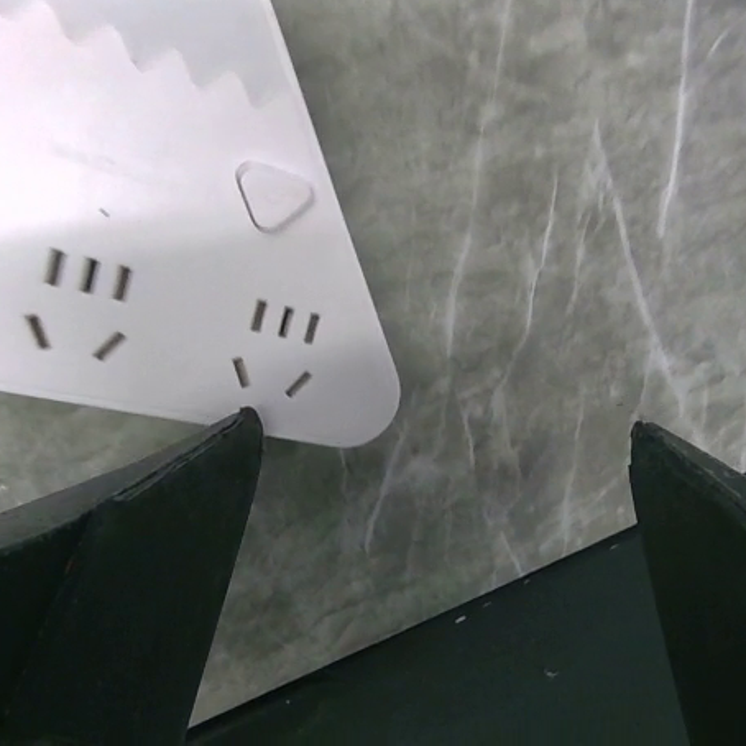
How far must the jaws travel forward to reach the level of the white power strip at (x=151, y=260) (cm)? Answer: 2.2 centimetres
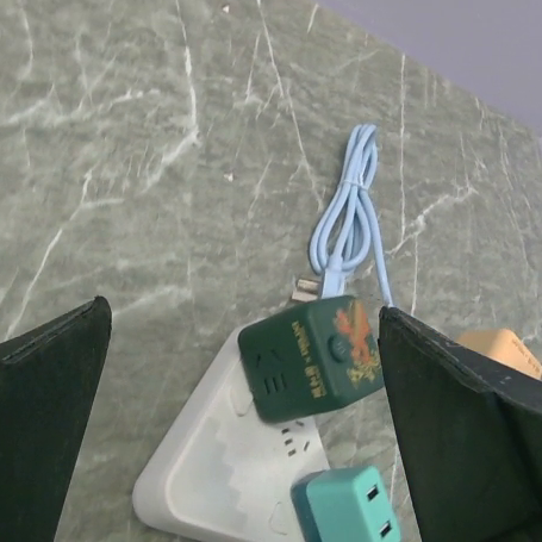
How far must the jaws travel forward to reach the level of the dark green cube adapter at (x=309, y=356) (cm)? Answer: 3.1 centimetres
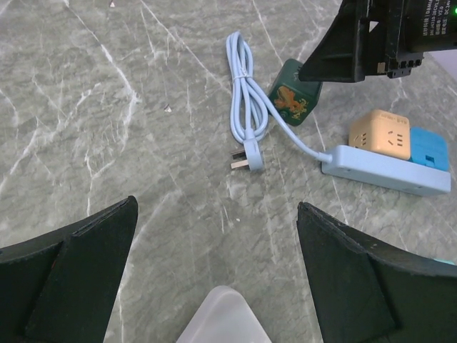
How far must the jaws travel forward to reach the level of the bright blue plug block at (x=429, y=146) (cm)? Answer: 19.1 centimetres
